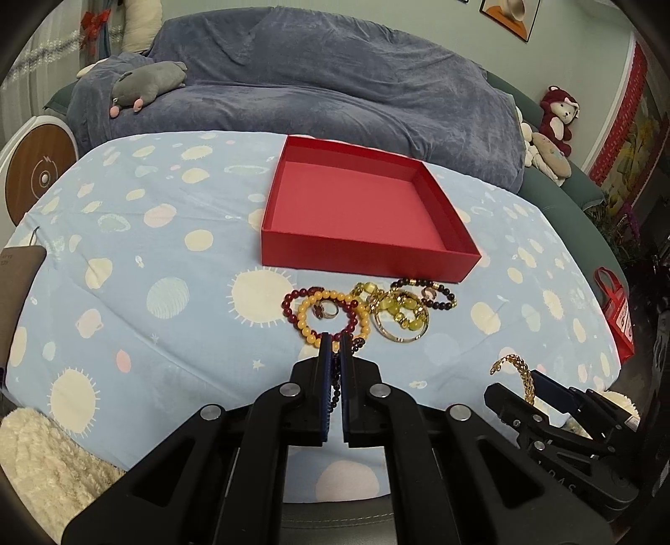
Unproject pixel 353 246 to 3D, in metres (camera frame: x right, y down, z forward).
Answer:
(0.017, -0.024, 0.240)

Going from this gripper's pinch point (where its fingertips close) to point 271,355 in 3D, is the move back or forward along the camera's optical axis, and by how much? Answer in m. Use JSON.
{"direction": "forward", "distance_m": 0.067}

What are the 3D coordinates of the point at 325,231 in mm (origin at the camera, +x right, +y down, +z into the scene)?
(-12, -49, 307)

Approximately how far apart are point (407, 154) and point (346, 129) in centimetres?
26.6

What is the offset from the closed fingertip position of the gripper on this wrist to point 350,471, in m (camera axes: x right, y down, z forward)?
(0.011, 0.108, 0.015)

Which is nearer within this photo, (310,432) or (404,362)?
(310,432)

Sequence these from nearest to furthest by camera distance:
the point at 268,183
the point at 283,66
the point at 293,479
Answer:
the point at 293,479
the point at 268,183
the point at 283,66

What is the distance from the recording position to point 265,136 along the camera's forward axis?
47.3 cm

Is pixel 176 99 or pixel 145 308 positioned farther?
pixel 176 99

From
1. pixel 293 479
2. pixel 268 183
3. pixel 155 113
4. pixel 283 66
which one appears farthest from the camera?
pixel 283 66

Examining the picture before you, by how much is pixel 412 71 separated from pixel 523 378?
1.489 m

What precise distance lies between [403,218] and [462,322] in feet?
0.567

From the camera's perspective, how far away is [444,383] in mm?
209

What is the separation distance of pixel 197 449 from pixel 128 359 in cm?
18.3

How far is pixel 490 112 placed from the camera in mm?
1037

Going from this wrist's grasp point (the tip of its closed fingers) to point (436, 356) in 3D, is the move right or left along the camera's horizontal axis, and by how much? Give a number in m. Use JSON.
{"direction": "right", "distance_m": 0.098}

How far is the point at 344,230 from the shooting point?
316 millimetres

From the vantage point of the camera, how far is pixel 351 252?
9.69 inches

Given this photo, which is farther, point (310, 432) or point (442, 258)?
point (442, 258)

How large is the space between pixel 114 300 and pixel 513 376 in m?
0.429

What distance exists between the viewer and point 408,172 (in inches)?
16.98

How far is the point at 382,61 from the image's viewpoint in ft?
3.244

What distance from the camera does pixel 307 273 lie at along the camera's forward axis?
0.262 m

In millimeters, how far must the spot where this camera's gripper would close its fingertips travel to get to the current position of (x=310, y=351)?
88

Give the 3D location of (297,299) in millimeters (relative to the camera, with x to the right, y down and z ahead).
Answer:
(-35, 25, 240)

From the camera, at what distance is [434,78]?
106.0 cm

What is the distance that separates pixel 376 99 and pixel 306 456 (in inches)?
53.54
